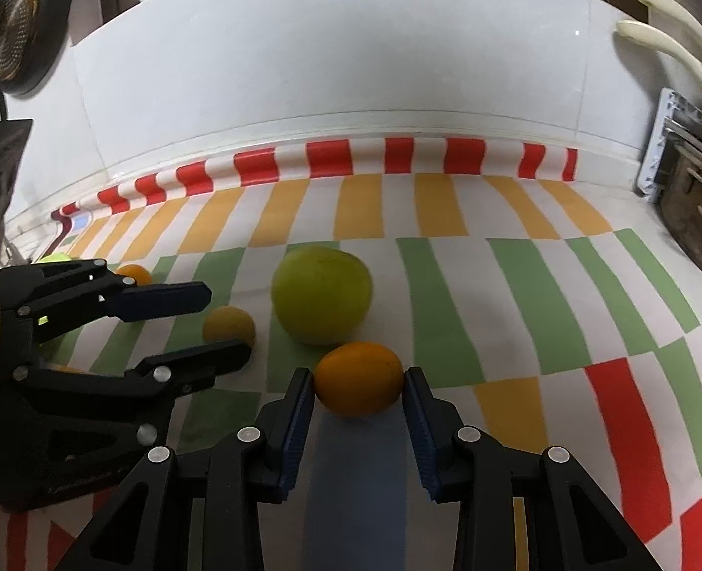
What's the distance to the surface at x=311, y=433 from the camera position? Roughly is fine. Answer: 13cm
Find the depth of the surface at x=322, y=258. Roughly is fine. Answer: 14cm
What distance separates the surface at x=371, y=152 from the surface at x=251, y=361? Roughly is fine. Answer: 22cm
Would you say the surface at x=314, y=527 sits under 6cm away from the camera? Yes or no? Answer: No
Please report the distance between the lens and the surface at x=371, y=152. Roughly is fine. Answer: 28cm
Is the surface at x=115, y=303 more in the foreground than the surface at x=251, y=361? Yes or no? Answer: Yes
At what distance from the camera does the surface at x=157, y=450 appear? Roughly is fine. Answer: 6cm
